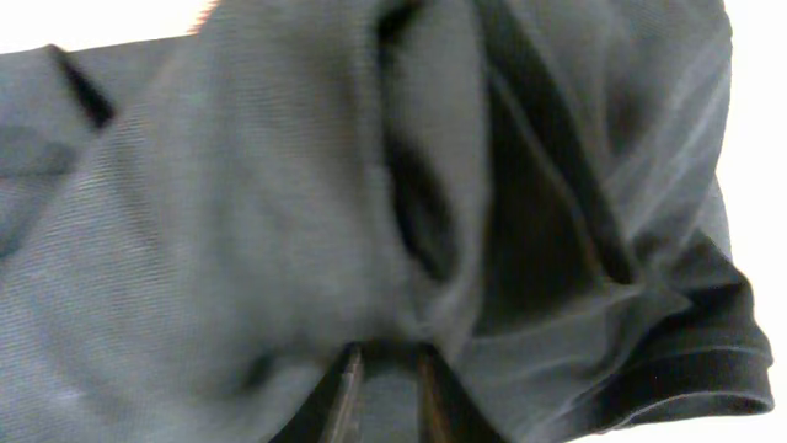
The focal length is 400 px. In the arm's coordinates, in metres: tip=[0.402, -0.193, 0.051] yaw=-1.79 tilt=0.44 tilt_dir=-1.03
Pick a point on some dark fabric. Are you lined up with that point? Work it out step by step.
Dark fabric: pixel (312, 179)
Spot straight below the gripper: (384, 354)
Gap right in the image ≈ -0.016 m
Gap up in the image ≈ 0.045 m
Image right, in the arm's axes = (cos(yaw), sin(yaw)) = (cos(-1.79), sin(-1.79)) = (-0.217, -0.976)
Image up, in the arm's axes = (-sin(yaw), cos(yaw)) = (0.976, -0.217)
Move = gap right * image right + gap up * image up = -0.016 * (-0.217, -0.976) + 0.045 * (0.976, -0.217) = (0.047, 0.006) m
New position = tip + move = (0.402, -0.193) + (0.047, 0.006) = (0.449, -0.187) m
Length of the move = sqrt(0.047^2 + 0.006^2) = 0.047 m
Lined up (within 0.02 m)? 0.047 >= 0.02, so no
